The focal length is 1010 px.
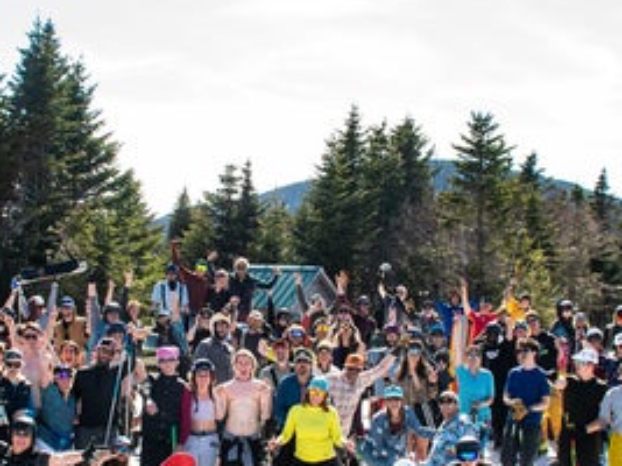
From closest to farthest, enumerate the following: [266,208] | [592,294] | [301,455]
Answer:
1. [301,455]
2. [592,294]
3. [266,208]

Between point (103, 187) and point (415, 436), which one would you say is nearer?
point (415, 436)

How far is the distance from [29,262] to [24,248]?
637 millimetres

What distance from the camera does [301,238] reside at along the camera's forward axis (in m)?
57.4

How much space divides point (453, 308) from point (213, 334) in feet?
18.7

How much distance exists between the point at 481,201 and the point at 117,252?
18.9 metres

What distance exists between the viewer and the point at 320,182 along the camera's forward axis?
58.1m

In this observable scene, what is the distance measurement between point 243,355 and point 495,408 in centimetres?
389

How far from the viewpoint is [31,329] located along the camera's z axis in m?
11.3

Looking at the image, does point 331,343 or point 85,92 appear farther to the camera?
point 85,92

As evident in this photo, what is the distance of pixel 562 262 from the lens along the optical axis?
173 feet

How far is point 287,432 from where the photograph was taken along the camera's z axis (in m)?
10.3

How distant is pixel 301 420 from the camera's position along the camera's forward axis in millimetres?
10219

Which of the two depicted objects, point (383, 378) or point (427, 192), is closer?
point (383, 378)

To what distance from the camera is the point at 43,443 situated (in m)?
10.2

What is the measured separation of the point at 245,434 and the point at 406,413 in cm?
191

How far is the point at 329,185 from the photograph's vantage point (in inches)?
2254

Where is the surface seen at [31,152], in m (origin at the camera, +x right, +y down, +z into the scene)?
(-12.44, -3.57, 44.61)

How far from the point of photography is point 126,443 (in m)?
10.3

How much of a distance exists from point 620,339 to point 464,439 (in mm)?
3507

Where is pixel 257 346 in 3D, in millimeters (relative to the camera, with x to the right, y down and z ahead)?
(-709, 1484, 13243)

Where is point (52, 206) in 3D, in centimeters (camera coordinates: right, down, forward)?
(-1138, -117, 4410)

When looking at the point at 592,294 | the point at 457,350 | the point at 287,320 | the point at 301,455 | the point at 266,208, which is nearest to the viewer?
the point at 301,455
